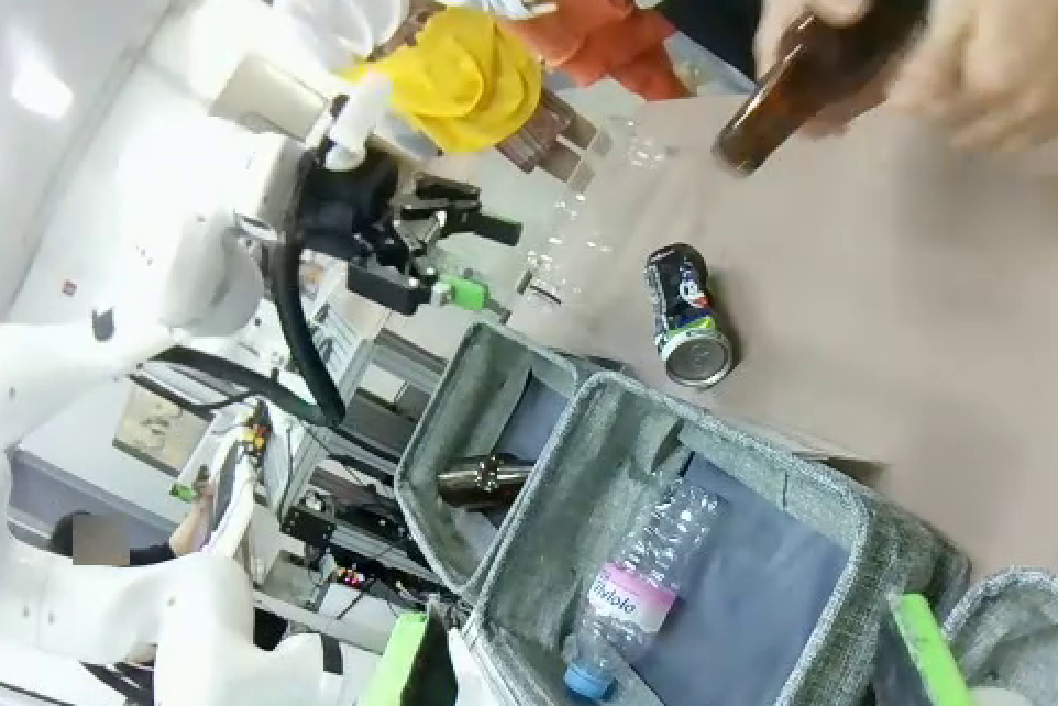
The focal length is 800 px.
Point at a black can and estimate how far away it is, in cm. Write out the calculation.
Pixel: (689, 317)
Opposite edges: (653, 328), (716, 307)
Span in pixels = √((716 - 653)² + (328 - 307)²) = 66 px
Real span ≈ 5.3 cm
Depth = focal length · real span / span in pixels = 800 · 5.3 / 66 = 64.2 cm
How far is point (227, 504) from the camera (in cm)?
229.6
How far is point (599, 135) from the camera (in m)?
2.36
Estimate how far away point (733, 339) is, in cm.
65.0
